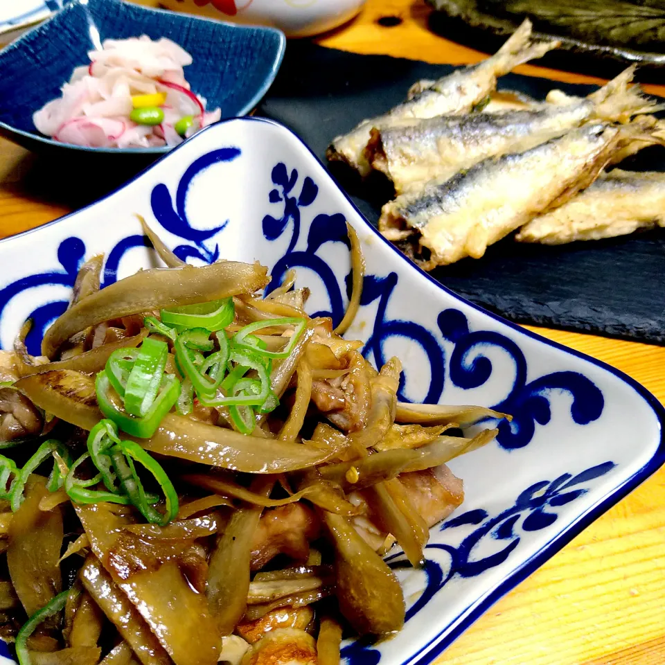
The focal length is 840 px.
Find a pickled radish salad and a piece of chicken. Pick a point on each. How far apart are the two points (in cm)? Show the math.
Pickled radish salad: pixel (128, 98), depth ≈ 34.9 cm
Piece of chicken: pixel (276, 622), depth ≈ 19.2 cm
Difference across the image ≈ 17.9 cm
Depth difference = 34.9 − 19.2 = 15.7 cm
Straight-line distance = √(difference across the image² + depth difference²) = √(17.9² + 15.7²) = 23.8 cm
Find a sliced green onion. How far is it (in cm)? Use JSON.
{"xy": [136, 486], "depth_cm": 18.5}
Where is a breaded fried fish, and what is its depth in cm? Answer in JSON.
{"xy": [491, 134], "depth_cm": 36.5}
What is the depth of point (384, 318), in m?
0.233
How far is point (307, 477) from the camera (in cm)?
19.2
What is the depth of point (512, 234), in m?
0.342
